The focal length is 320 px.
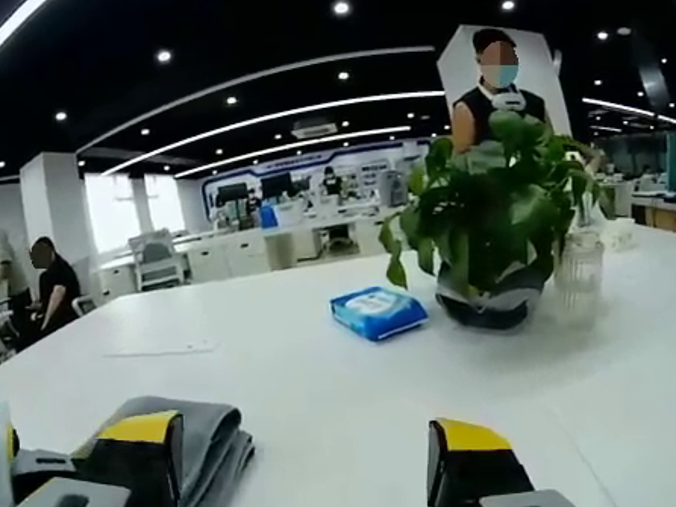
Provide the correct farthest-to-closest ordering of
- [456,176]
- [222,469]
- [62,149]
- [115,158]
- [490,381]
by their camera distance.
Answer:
[115,158], [62,149], [456,176], [490,381], [222,469]

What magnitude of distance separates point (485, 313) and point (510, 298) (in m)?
0.053

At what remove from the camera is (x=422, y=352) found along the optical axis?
1.369 feet

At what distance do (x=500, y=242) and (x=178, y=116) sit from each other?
4.885 metres

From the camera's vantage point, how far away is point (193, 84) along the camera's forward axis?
10.482ft

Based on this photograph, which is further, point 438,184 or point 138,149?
point 138,149

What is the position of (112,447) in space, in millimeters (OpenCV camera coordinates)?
(-63, 56, 62)

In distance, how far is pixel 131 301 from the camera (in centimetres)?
100.7

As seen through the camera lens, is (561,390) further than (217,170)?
No

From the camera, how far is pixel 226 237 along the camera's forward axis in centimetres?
273.0

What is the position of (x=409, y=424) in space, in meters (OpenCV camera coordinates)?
(0.076, 0.168, 0.282)

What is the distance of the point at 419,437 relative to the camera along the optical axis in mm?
259

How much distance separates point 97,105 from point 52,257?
7.380ft

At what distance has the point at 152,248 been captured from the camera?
2.660 meters

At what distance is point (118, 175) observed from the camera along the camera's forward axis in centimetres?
454.3

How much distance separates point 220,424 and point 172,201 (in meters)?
5.636

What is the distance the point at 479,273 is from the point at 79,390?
0.659 meters

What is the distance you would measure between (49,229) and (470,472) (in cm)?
457.1

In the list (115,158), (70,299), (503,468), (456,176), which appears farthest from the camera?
(115,158)

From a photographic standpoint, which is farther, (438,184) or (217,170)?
(217,170)

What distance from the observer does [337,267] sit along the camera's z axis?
100.1 cm

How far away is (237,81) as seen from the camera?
3.455m

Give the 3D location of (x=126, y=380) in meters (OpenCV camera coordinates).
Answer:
(-0.351, 0.213, 0.421)
